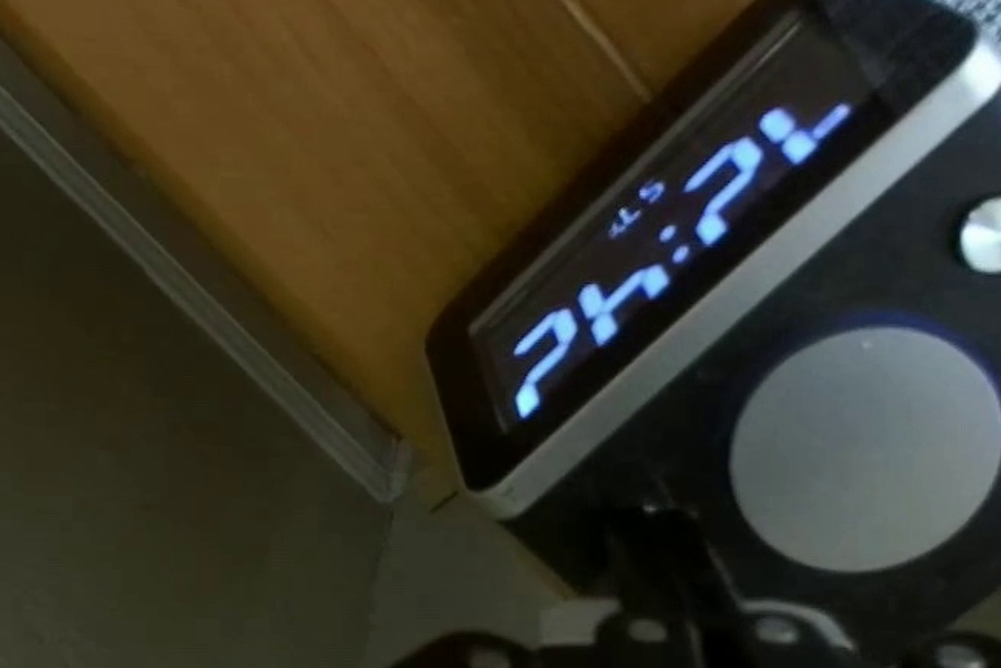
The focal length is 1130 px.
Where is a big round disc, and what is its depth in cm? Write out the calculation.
Position in the image: (866, 449)
Endpoints: (748, 521), (989, 376)
Size in the image = sqrt((989 - 748)^2 + (521 - 376)^2) = 281 px
Physical size ≈ 3.9 cm
Depth = focal length * physical size / size in the image = 1130 * 3.9 / 281 = 15.7 cm
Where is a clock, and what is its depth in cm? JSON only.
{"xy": [823, 284], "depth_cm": 15.9}
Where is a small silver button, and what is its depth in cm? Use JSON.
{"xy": [998, 234], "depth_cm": 15.4}
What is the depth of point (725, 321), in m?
0.16
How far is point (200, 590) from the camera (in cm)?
59.0
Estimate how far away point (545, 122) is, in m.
0.21
